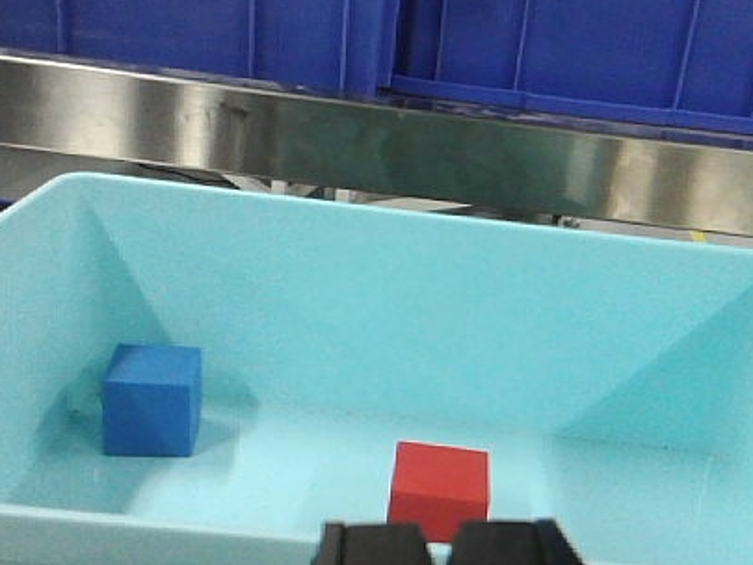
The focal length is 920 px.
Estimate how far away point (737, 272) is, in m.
0.401
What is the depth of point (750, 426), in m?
0.408
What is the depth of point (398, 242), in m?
0.396
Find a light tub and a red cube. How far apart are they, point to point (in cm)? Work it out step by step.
Light tub: at (26, 523), depth ≈ 18.0 cm
Red cube: at (441, 484), depth ≈ 31.6 cm
Gap across the image ≈ 8.3 cm
Depth gap = 31.6 - 18.0 = 13.6 cm
Distance = √(gap across the image² + depth gap²) = √(8.3² + 13.6²) = 15.9 cm
